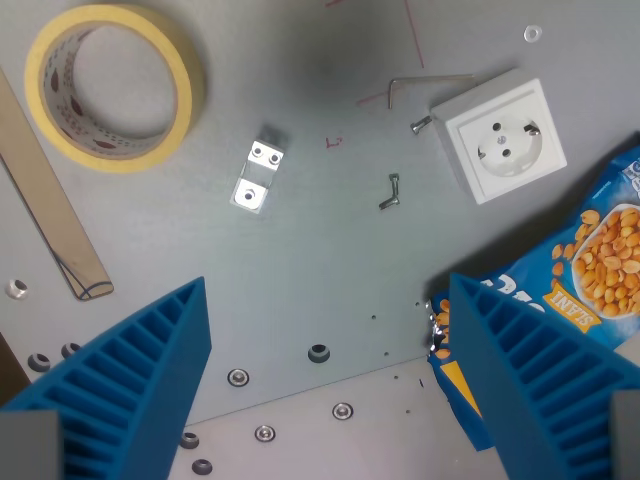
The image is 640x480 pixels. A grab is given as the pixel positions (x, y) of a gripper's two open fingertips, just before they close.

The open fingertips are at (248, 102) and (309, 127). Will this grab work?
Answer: No

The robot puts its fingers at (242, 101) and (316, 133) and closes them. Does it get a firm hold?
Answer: No

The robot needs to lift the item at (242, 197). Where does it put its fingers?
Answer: [[228, 158], [288, 181]]

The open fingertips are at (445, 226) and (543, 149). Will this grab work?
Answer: No

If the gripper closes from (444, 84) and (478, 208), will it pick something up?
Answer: Yes

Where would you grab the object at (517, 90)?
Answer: [[435, 161], [555, 106]]

